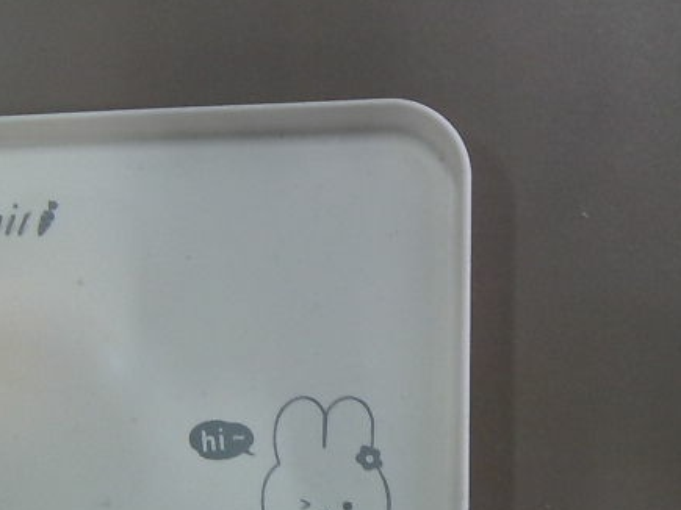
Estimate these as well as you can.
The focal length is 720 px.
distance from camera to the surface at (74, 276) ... 13.2 inches
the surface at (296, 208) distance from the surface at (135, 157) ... 3.2 inches
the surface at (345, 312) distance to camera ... 11.8 inches
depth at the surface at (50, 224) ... 13.5 inches
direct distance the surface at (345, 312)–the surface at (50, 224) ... 5.8 inches
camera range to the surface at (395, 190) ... 12.0 inches
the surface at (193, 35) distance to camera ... 13.6 inches
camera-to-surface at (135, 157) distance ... 13.3 inches
